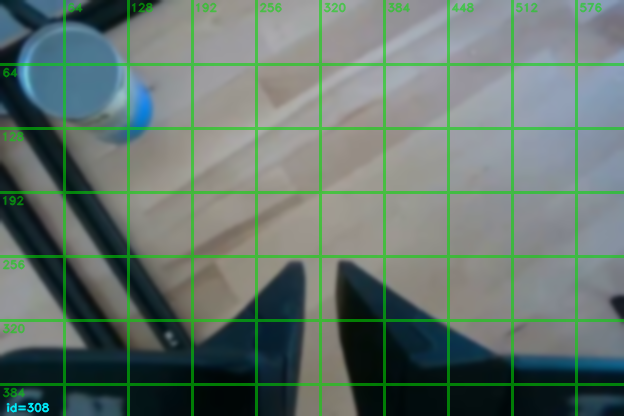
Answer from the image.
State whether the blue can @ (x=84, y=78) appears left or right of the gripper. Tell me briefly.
Aligning the TCP with the blue can @ (x=84, y=78) requires a shift to the left.
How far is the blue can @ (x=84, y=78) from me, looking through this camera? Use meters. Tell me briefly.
The blue can @ (x=84, y=78) is at a depth of 0.262 meters.
